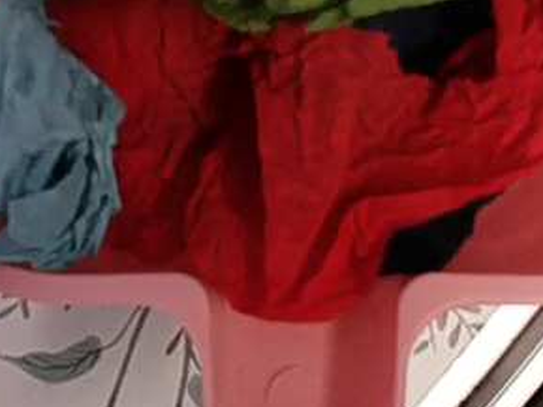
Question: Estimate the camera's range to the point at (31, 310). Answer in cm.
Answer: about 15.0 centimetres

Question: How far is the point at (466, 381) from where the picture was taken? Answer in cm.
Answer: about 15.5 centimetres

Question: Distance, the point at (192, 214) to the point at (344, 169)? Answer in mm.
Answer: about 21 millimetres

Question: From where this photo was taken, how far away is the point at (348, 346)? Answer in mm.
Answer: about 80 millimetres

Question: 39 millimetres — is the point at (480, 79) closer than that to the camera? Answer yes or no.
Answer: no

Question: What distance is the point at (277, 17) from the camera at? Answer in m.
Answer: about 0.080 metres

